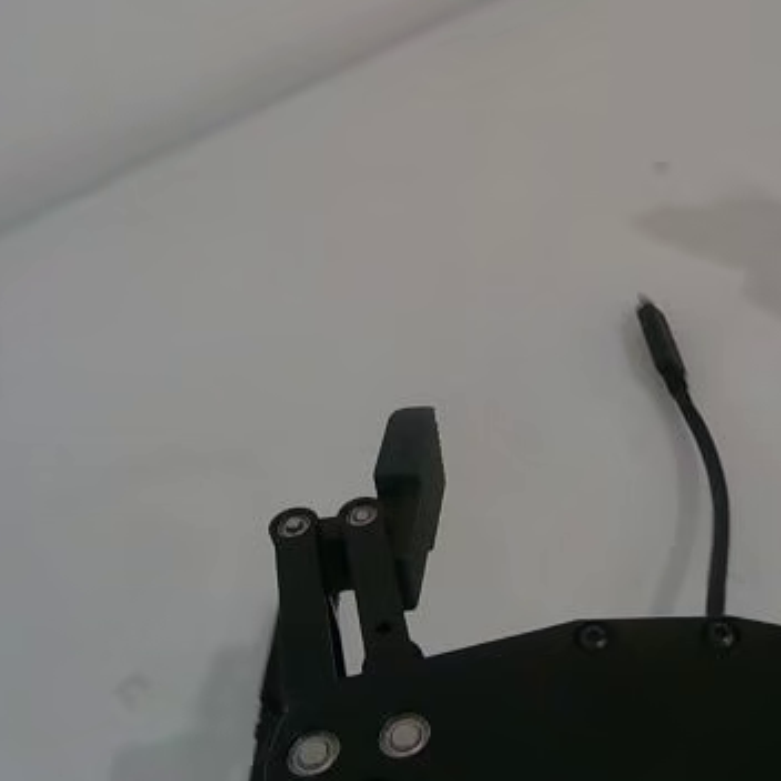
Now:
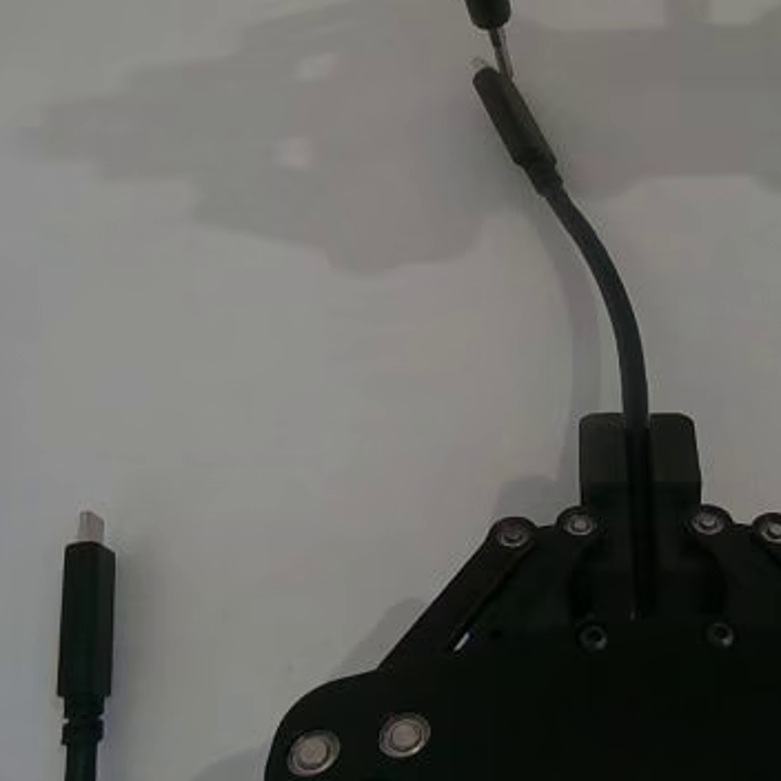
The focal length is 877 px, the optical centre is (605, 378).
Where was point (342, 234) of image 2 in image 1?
[504, 418]
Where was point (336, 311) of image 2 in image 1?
[491, 474]
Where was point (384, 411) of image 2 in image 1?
[517, 553]
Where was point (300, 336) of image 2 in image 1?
[462, 489]
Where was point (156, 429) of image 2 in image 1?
hidden
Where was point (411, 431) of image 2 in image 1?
[535, 571]
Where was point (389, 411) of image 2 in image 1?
[520, 554]
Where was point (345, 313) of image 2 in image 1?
[497, 477]
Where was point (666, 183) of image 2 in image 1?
[750, 411]
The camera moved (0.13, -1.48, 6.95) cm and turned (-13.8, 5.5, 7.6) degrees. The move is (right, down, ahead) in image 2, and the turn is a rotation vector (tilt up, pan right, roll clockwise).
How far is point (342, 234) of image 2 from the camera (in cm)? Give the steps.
In image 1: (504, 418)
Lens distortion: small
With the camera's turn undone = (504, 418) rotated by (13.8, -5.5, -7.6) degrees = (407, 223)
Disparity in x = 407 - 342 = 65 px
Pixels from centre = 407 - 605 = -198 px
Depth = (focal length × move right - pixels from centre × move ahead) / disparity = (877 × 0.13 - (-198) × 6.95) / 65 = (114.01 - (-1376.1)) / 65 = 1490.11 / 65 = 22.9 cm
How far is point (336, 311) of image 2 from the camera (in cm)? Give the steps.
In image 1: (491, 474)
Lens distortion: small
With the camera's turn undone = (491, 474) rotated by (13.8, -5.5, -7.6) degrees = (404, 282)
Disparity in x = 404 - 336 = 68 px
Pixels from centre = 404 - 605 = -201 px
Depth = (focal length × move right - pixels from centre × move ahead) / disparity = (877 × 0.13 - (-201) × 6.95) / 68 = (114.01 - (-1396.95)) / 68 = 1510.96 / 68 = 22.2 cm
